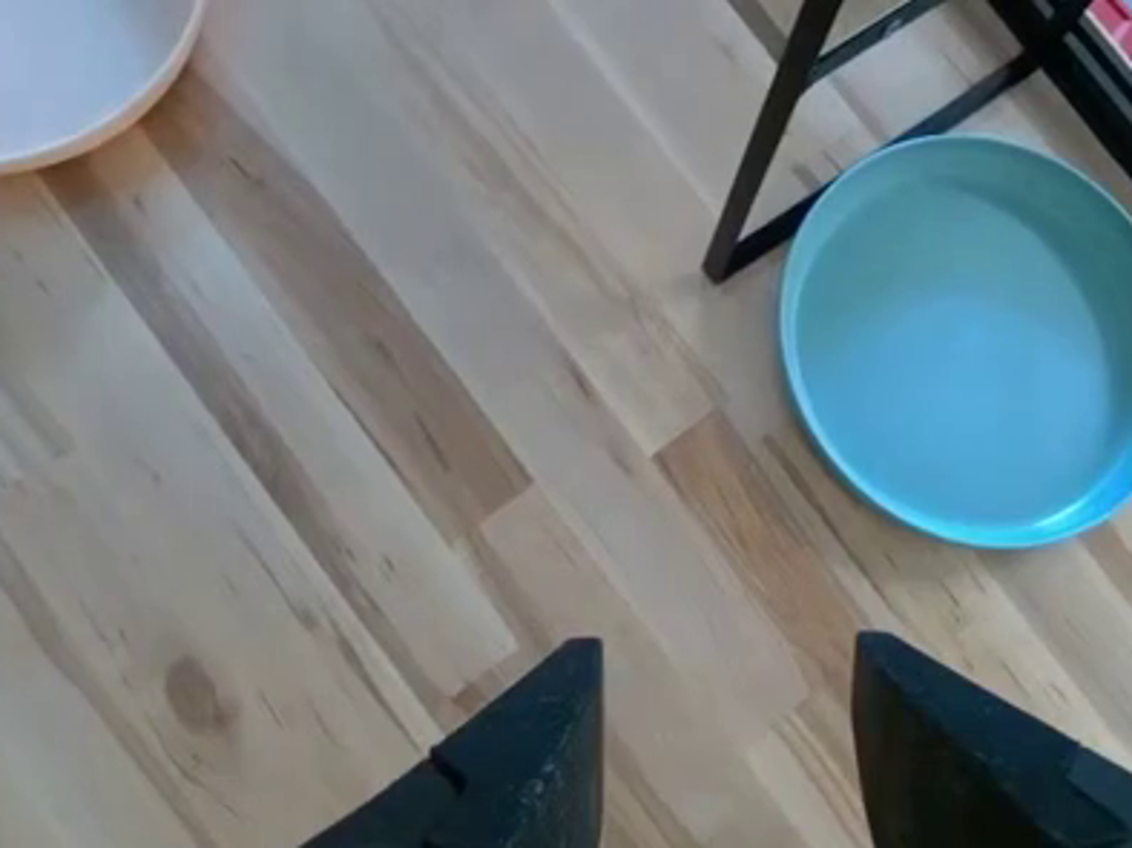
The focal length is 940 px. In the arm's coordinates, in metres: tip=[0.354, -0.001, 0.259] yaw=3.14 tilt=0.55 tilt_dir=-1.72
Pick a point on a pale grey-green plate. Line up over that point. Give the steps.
Pale grey-green plate: at (981, 337)
Going straight down, the gripper lands at: (614, 689)
Gap right in the image: about 0.165 m
Gap up in the image: about 0.156 m
Image right, in the arm's axes = (cos(yaw), sin(yaw)) = (cos(3.14), sin(3.14)) = (-1.000, 0.002)
Image up, in the arm's axes = (-sin(yaw), cos(yaw)) = (-0.002, -1.000)
Move = gap right * image right + gap up * image up = 0.165 * (-1.000, 0.002) + 0.156 * (-0.002, -1.000) = (-0.165, -0.156) m
New position = tip + move = (0.354, -0.001) + (-0.165, -0.156) = (0.189, -0.157) m
Length of the move = sqrt((-0.165)^2 + (-0.156)^2) = 0.227 m
Lined up to begin with (within 0.02 m)? 0.227 >= 0.02, so no
